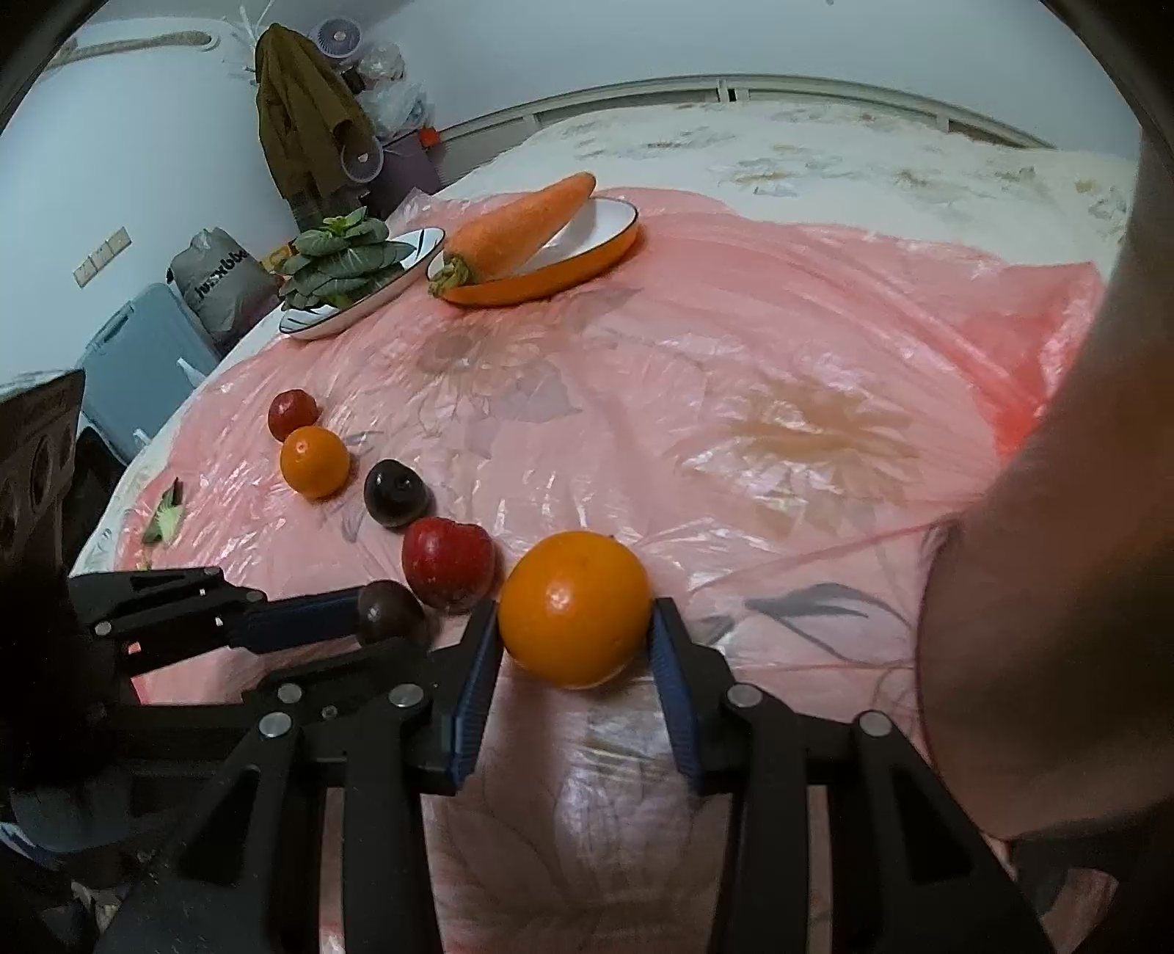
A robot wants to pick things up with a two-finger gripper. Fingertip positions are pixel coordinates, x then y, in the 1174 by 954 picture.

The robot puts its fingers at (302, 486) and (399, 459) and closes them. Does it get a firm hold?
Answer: No

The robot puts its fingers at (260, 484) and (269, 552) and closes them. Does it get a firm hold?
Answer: No

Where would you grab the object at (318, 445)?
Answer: [[285, 508], [352, 428]]

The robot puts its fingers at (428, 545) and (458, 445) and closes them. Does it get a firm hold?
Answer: No

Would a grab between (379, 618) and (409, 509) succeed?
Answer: No

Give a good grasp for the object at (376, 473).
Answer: [[393, 548], [398, 456]]

